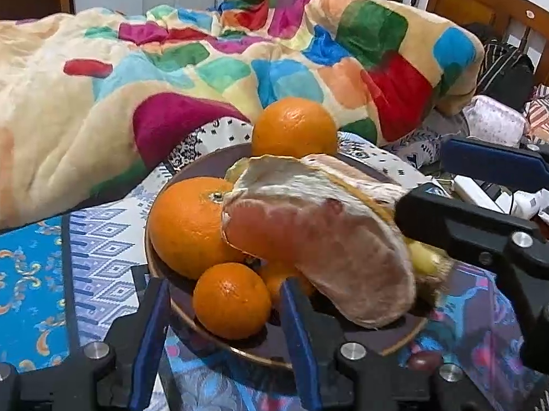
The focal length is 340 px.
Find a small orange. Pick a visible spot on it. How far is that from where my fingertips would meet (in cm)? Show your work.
Where the fingertips would meet: pixel (225, 289), depth ~ 13.1 cm
Small orange: pixel (232, 301), depth ~ 14.4 cm
Forward = object depth - fingertip depth = 14.4 - 13.1 = 1.3 cm
Right of the fingertips ~ 0.3 cm
Down from the fingertips ~ 0.9 cm
Straight-line distance = sqrt(forward**2 + right**2 + down**2) = sqrt(1.3**2 + 0.3**2 + 0.9**2) = 1.6 cm
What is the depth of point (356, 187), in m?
0.165
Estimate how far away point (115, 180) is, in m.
0.384
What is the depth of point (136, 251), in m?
0.214
